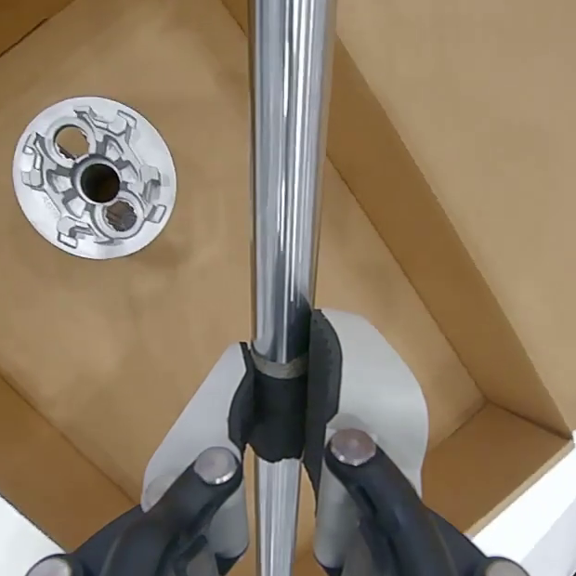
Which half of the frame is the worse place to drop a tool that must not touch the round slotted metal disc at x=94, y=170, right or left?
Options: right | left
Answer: left
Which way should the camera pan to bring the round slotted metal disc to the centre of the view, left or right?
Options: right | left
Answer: left
